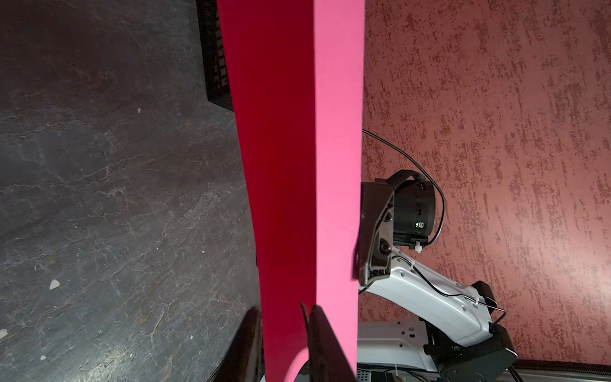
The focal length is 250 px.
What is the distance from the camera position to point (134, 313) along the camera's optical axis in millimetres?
329

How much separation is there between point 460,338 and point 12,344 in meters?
0.525

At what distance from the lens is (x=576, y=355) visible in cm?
68.7

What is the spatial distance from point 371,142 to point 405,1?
1.170ft

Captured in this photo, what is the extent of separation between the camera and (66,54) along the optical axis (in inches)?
11.28

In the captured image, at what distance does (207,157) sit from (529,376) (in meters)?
0.915

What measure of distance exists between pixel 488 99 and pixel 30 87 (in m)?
0.860

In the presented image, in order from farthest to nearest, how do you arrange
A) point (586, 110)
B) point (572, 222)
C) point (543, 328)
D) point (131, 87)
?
point (543, 328)
point (572, 222)
point (586, 110)
point (131, 87)

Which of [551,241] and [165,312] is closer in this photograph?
[165,312]

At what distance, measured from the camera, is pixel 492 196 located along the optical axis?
0.685 meters

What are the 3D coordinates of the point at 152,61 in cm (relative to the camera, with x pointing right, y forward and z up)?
(-26.4, 40.7, 20.9)

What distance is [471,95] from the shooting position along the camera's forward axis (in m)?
0.663

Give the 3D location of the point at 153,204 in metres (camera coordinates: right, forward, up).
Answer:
(-0.235, 0.375, -0.018)

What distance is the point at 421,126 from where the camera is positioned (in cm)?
70.8

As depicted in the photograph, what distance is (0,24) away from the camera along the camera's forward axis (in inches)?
9.16

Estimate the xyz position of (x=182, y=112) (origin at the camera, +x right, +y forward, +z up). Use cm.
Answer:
(-23.3, 45.6, 14.0)

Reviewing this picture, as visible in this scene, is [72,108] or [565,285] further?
[565,285]

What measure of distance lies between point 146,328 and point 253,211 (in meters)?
0.340

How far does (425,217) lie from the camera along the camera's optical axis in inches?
10.54

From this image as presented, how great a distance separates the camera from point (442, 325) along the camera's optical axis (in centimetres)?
38.5

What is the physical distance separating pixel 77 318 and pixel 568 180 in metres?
0.942

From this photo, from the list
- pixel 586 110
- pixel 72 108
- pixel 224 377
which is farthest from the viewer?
pixel 586 110

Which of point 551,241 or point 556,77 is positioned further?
point 551,241
